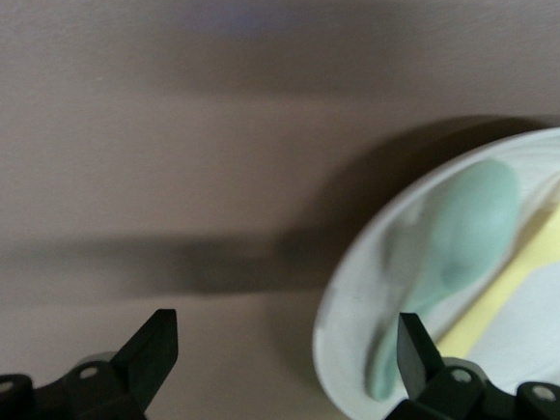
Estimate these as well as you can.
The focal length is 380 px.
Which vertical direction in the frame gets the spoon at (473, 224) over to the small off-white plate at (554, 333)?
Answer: down
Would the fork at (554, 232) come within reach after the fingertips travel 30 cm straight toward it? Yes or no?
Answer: yes
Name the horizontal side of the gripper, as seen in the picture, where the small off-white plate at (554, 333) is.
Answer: right
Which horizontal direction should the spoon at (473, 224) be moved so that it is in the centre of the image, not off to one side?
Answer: left
